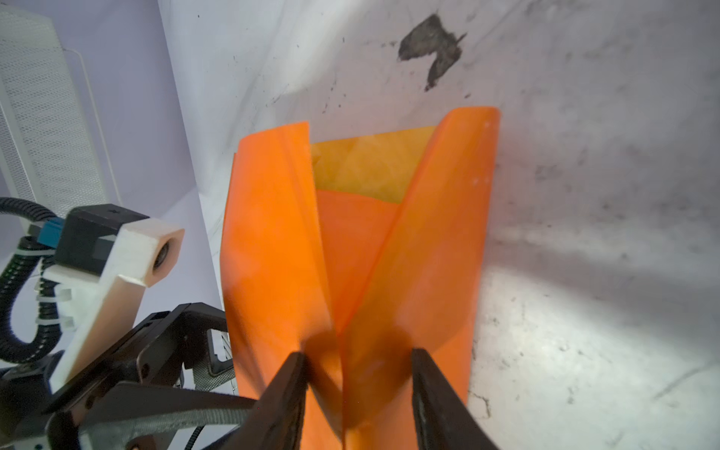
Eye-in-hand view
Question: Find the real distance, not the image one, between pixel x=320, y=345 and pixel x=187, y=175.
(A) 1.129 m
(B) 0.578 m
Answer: B

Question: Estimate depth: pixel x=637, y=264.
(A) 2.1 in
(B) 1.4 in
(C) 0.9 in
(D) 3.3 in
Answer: D

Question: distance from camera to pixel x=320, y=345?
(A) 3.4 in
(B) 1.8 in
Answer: A

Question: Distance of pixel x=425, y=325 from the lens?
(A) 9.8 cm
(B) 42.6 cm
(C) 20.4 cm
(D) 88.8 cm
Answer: A

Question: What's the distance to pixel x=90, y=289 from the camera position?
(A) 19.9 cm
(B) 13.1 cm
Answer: B

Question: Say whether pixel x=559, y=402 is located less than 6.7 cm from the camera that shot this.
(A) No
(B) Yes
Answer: A

